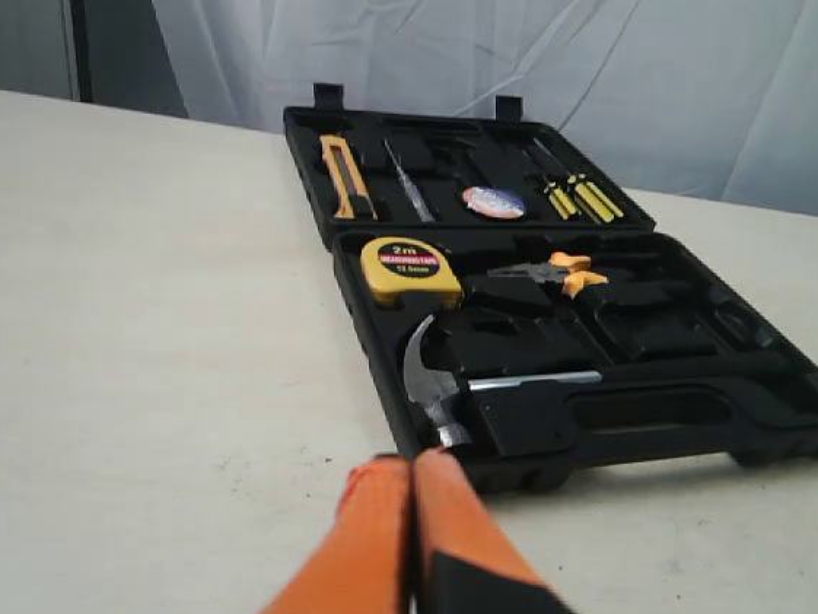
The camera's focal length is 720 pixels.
1. What's the left-right separation from the fingertips to the case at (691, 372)?
(A) right by 15.8cm
(B) left by 15.8cm
A
2. Determine if the end effector, advanced 19cm along its pointing direction, would still be short of the case.
(A) No
(B) Yes
B
